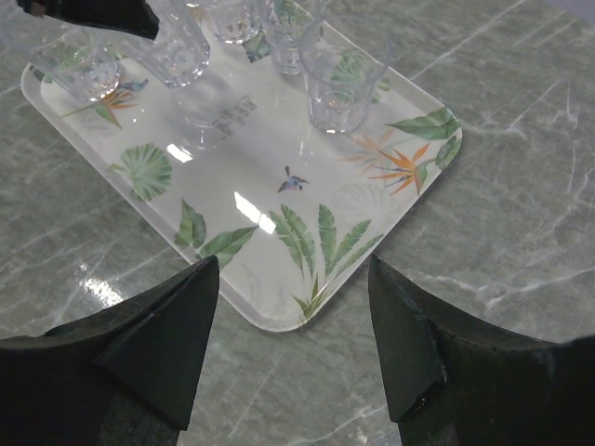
Question: How far do I shift left or right to line up with the tray at (221,162)?
Answer: Left: 0.086 m

Question: What is the forward (approach-axis) distance from the jaw tips to the tray at (221,162)?
Answer: 0.219 m

